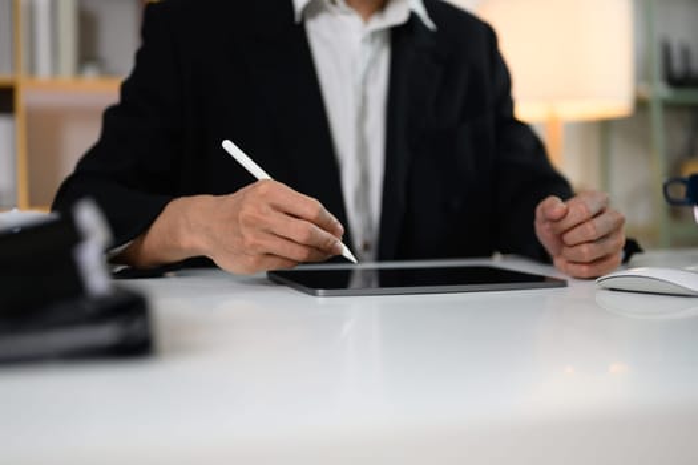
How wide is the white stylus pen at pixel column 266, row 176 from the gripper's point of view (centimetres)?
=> ~0.8 cm
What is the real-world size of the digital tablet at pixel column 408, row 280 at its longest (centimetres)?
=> ~23.7 cm
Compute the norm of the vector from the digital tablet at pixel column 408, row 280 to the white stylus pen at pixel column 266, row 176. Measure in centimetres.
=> ~14.2 cm
